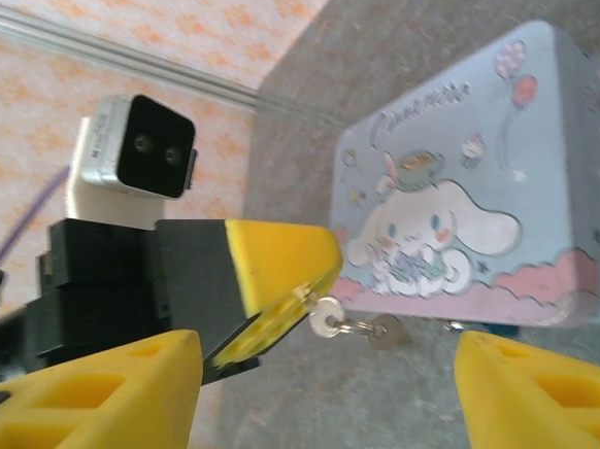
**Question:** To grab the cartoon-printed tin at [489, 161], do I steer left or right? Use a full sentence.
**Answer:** Compared with the jaws, the cartoon-printed tin at [489, 161] is off to the right.

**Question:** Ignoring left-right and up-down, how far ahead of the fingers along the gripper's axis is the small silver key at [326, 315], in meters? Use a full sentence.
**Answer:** The remaining forward travel before the fingers are even with the small silver key at [326, 315] is 0.046 m.

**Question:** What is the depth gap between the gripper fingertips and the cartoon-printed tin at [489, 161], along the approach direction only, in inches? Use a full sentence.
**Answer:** The gripper's remaining advance to be level with the cartoon-printed tin at [489, 161] is 4.0 in.

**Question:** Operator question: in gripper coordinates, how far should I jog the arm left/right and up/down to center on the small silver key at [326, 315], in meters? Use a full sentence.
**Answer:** The alignment correction needed for the small silver key at [326, 315] in the gripper's frame is 0.001 m to the left and 0.032 m down.

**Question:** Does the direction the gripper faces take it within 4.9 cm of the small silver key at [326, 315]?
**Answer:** Yep.

